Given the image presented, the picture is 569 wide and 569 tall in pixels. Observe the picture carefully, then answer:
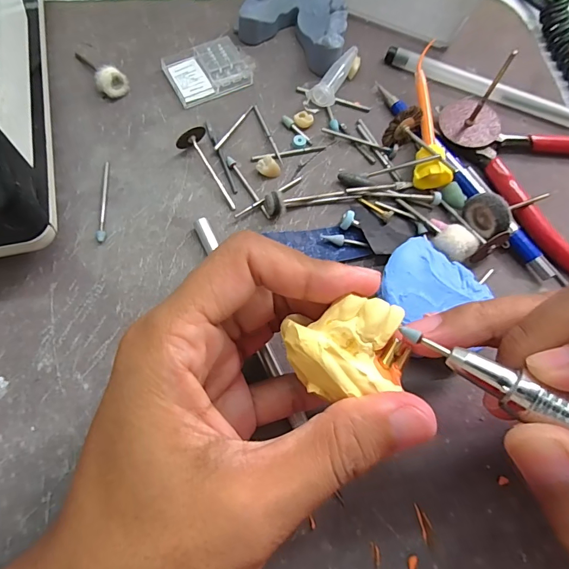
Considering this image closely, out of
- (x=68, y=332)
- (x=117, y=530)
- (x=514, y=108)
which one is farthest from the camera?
(x=514, y=108)

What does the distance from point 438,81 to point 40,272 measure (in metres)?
0.251

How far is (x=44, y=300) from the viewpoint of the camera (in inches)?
7.05

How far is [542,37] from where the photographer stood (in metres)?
0.274

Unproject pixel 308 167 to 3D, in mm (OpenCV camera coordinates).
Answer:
(12, -65, 222)

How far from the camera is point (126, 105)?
0.721ft

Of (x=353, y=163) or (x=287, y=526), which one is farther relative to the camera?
(x=353, y=163)

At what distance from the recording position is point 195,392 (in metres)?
0.114

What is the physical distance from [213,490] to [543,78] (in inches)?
11.81

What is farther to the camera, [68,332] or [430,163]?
[430,163]

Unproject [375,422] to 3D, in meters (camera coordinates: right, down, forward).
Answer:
(0.024, 0.038, 0.115)

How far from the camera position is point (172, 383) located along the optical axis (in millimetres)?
111

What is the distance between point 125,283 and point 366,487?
13.9cm

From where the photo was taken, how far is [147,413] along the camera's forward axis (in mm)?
107

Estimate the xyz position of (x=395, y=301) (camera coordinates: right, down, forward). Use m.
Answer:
(0.047, 0.007, 0.180)

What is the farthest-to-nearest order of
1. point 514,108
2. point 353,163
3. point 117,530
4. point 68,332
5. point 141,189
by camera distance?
1. point 514,108
2. point 353,163
3. point 141,189
4. point 68,332
5. point 117,530

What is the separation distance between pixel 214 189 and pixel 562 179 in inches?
7.63

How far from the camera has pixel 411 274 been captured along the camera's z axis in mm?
186

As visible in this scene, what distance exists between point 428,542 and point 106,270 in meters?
0.181

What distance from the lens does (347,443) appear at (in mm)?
112

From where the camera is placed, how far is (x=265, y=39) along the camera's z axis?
0.808 feet

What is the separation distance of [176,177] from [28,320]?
0.330ft
